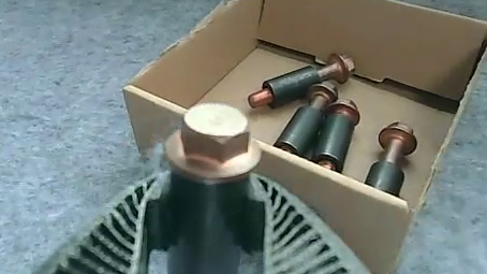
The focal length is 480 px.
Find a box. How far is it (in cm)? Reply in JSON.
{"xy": [415, 54], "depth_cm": 30.1}
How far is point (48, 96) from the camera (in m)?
0.34
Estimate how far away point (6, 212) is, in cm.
25.9
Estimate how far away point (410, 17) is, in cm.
29.8
